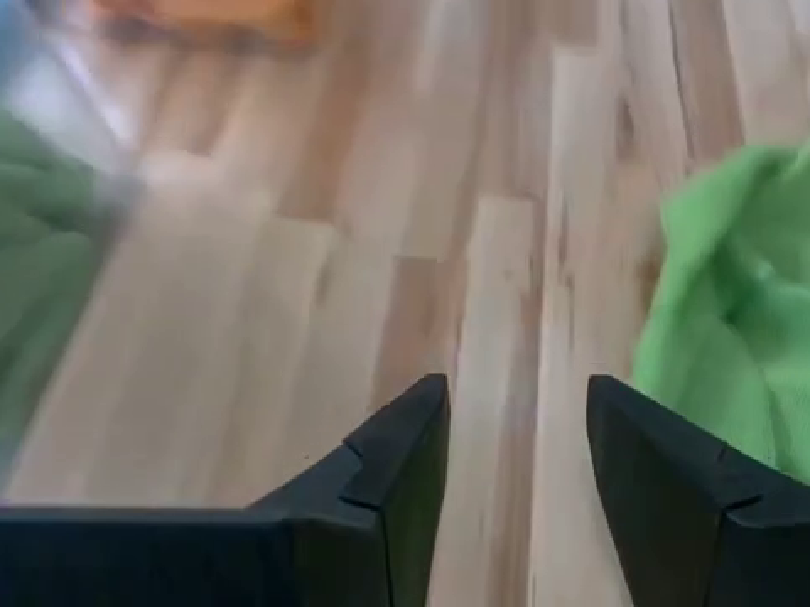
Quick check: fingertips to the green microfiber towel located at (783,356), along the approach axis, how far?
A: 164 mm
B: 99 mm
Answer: A
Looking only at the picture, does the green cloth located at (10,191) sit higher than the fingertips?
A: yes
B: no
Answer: A
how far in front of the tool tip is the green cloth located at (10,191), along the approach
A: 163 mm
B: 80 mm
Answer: A
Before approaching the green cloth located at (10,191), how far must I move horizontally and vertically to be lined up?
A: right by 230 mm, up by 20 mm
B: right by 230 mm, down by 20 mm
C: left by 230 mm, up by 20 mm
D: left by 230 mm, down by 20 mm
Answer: C
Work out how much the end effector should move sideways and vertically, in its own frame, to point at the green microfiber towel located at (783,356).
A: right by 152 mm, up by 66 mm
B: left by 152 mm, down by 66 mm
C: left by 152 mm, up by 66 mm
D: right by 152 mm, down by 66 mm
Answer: D
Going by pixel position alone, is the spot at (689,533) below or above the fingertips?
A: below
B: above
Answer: A
